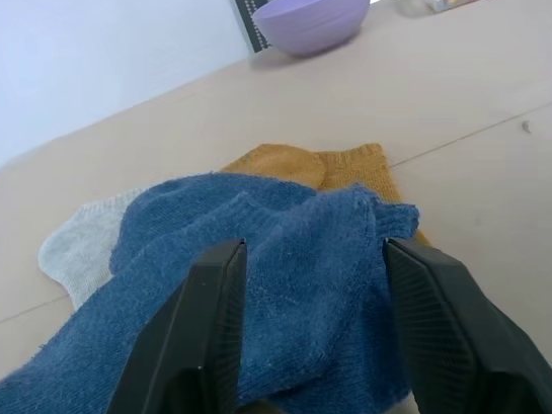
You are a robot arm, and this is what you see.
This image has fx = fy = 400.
Q1. Check which of the spot at pixel (x=369, y=136) and the spot at pixel (x=69, y=402) is farther from the camera.
A1. Measured from the camera, the farther of the spot at pixel (x=369, y=136) and the spot at pixel (x=69, y=402) is the spot at pixel (x=369, y=136).

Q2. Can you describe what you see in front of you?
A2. A pile of soft fabric items lies on a light-coloured surface between my dark gripper fingers, with a fuzzy blue one on top and mustard and pale grey ones partly showing beneath it. Further back there is a bowl near the edge of a dark patterned object, and part of another object is cut off at the top right.

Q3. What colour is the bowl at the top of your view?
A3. Light purple

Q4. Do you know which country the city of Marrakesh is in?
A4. Marrakesh is in Morocco.

Q5. Tell me the distance from the viewpoint to the fuzzy royal blue sock @ (x=258, y=292). In metres, please.
A5. From where the picture was taken, the fuzzy royal blue sock @ (x=258, y=292) is about 0.120 m away.

Q6. What's the z-distance of the mustard-yellow sock @ (x=304, y=165) from the camera (metres)?
A6. The mustard-yellow sock @ (x=304, y=165) has a depth from the camera of 0.206 m.

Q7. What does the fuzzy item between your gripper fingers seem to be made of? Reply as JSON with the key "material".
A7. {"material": "fabric"}

